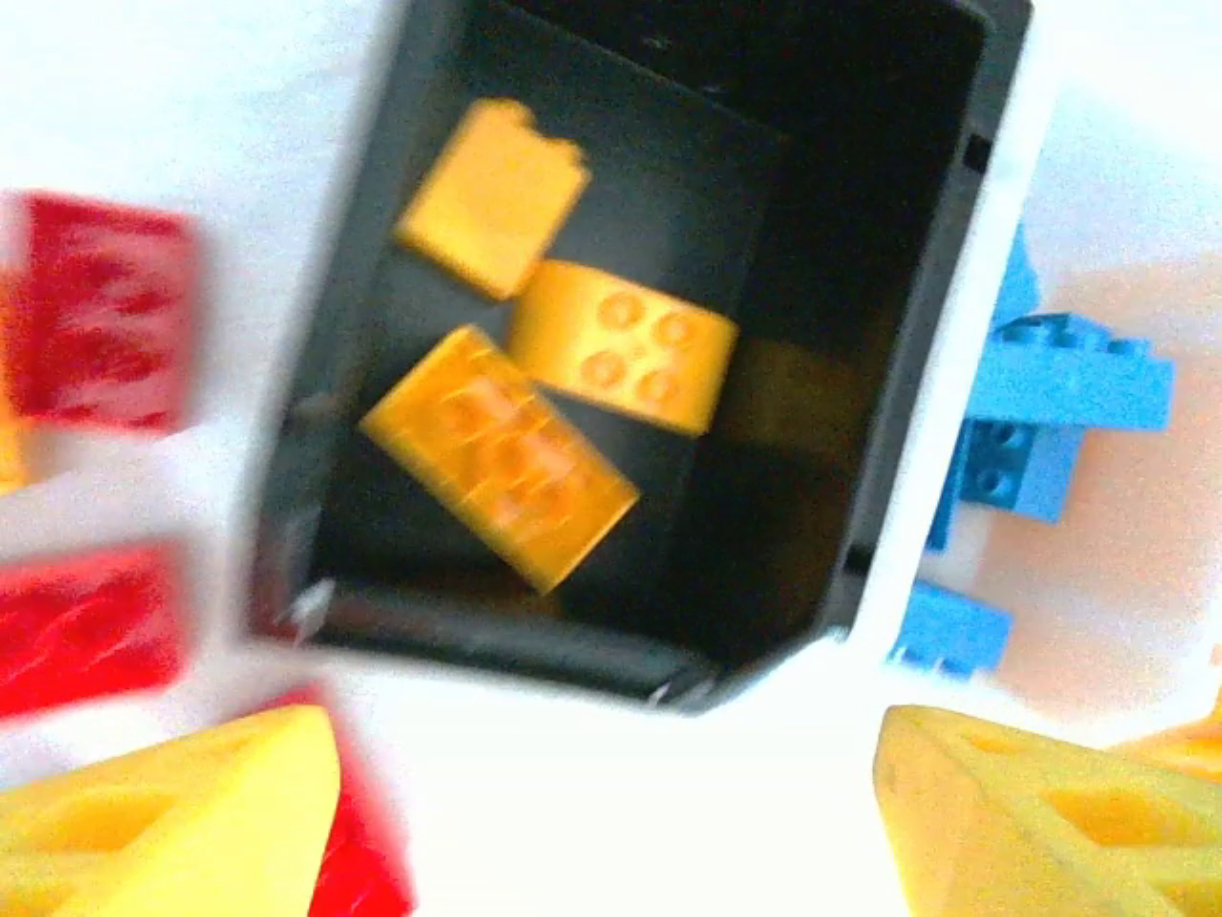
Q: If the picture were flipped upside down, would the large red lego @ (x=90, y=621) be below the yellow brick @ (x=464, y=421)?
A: no
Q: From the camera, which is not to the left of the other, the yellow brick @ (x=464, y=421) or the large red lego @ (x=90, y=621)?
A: the yellow brick
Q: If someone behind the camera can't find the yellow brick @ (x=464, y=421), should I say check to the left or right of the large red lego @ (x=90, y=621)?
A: right
